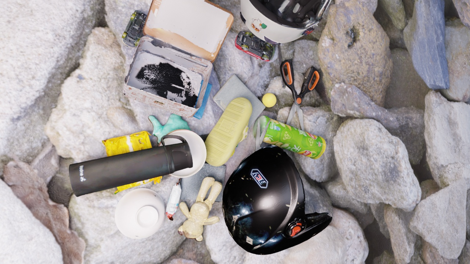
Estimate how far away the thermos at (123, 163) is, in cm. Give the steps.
Edge pixels: (70, 182), (190, 150)
Real size across the line of sight ≈ 26.5 cm
Size in pixels = √((190 − 70)² + (182 − 150)²) = 124 px
Focal length ≈ 340 px
Depth = focal length × real size ÷ size in pixels = 340 × 26.5 ÷ 124 = 72.7 cm
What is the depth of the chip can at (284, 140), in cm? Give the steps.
Edge pixels: (252, 130), (325, 143)
Real size across the line of sight ≈ 21.1 cm
Size in pixels = √((325 − 252)² + (143 − 130)²) = 74 px
Depth = focal length × real size ÷ size in pixels = 340 × 21.1 ÷ 74 = 96.9 cm
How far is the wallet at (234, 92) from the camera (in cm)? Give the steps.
Edge pixels: (221, 87), (257, 118)
Real size across the line of sight ≈ 13.0 cm
Size in pixels = √((257 − 221)² + (118 − 87)²) = 48 px
Depth = focal length × real size ÷ size in pixels = 340 × 13.0 ÷ 48 = 92.1 cm
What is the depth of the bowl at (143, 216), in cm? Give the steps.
Edge pixels: (139, 187), (139, 238)
Real size across the line of sight ≈ 11.6 cm
Size in pixels = 238 − 187 = 51 px
Depth = focal length × real size ÷ size in pixels = 340 × 11.6 ÷ 51 = 77.3 cm
